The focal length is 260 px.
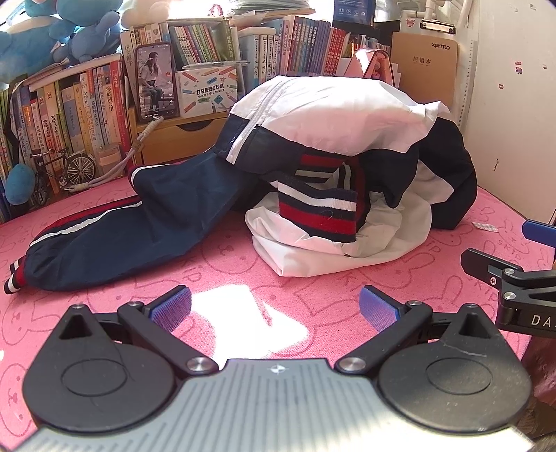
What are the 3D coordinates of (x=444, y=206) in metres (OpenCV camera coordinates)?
(0.245, -0.025, 0.320)

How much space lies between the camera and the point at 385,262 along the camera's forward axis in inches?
10.59

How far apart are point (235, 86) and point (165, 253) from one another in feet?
1.239

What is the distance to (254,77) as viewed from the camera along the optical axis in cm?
49.5

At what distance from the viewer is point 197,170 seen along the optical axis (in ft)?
0.978

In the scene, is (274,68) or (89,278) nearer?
(89,278)

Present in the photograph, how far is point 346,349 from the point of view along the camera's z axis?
7.25 inches

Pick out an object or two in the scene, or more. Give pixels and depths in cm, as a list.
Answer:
- propped phone [154,82]: 41.1 cm
- pink mat [215,264]: 25.9 cm
- model bicycle [66,166]: 37.1 cm

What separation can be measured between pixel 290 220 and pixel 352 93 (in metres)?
0.138

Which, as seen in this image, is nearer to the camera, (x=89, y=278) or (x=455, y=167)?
(x=89, y=278)

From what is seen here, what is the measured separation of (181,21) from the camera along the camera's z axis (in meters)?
0.387

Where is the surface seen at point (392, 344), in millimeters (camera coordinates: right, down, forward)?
(34, 36, 64)

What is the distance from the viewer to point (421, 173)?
1.070 feet

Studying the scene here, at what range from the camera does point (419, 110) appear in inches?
8.11

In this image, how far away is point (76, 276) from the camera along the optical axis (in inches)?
8.03

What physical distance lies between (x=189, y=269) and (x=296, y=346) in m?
0.131

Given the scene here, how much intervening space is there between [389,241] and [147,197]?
1.024 ft

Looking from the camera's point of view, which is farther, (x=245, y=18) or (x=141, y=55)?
(x=245, y=18)
